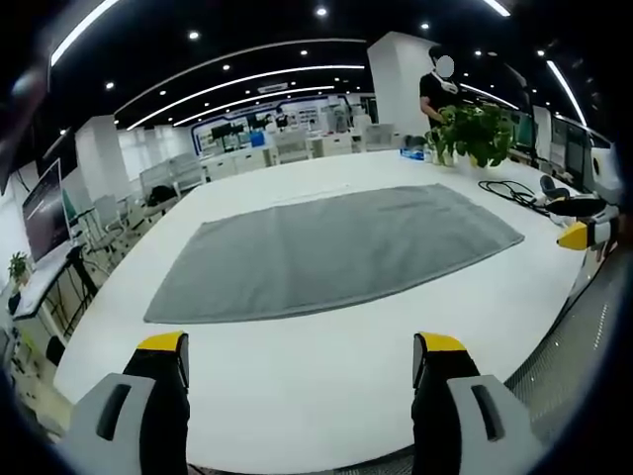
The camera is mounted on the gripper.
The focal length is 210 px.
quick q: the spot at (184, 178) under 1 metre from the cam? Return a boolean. False
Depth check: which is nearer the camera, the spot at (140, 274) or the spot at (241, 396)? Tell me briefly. It's the spot at (241, 396).
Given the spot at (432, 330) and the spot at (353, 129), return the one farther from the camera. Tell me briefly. The spot at (353, 129) is further.
